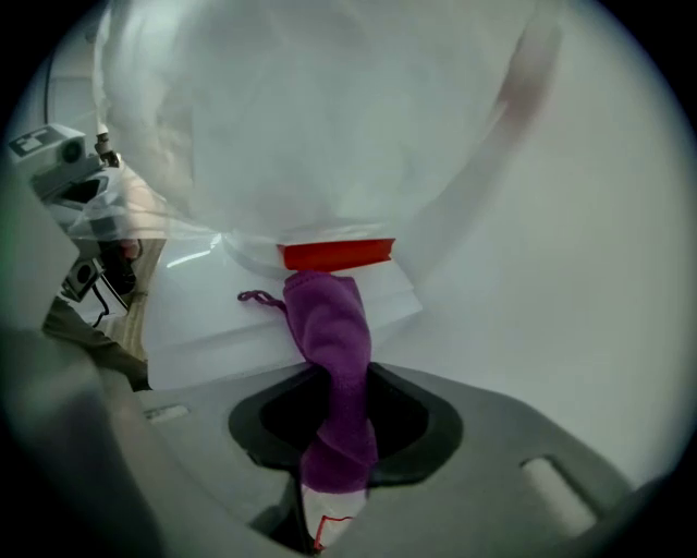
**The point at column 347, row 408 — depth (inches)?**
~3.3 in

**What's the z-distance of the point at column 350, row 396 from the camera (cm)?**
~8.6 cm

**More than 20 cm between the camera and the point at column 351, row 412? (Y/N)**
N

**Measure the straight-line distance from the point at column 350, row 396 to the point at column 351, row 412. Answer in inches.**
~0.5 in

